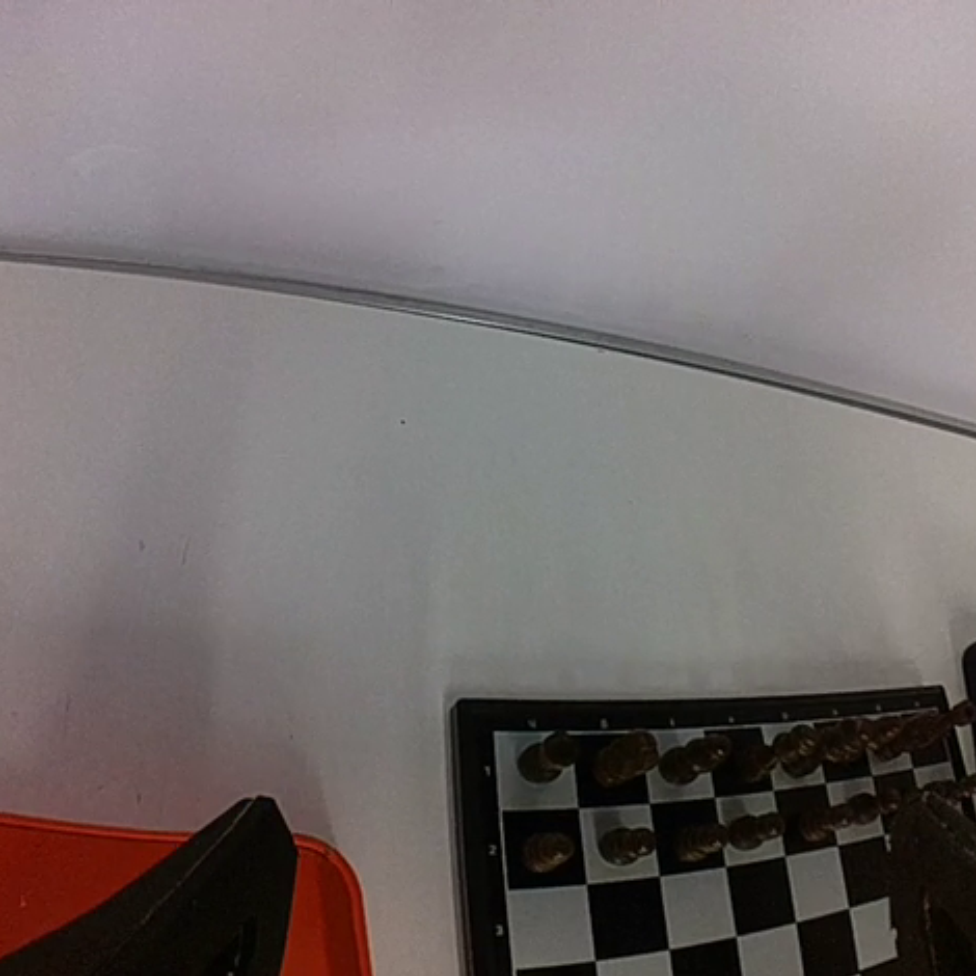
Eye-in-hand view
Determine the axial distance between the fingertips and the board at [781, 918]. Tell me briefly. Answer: Around 0.09 m to go.
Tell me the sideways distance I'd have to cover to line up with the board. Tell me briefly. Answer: 0.08 m right or so.
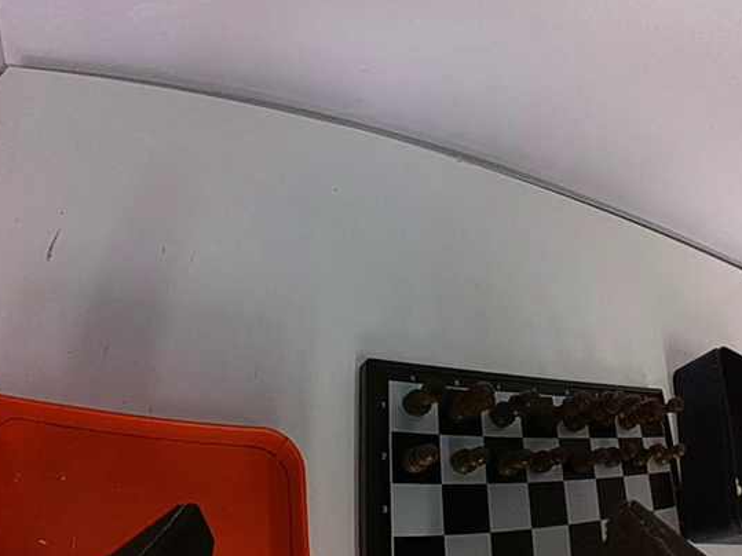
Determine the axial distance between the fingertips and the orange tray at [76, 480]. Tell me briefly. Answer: Around 0.08 m to go.
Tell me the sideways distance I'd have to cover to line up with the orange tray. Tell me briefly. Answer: 0.18 m left or so.
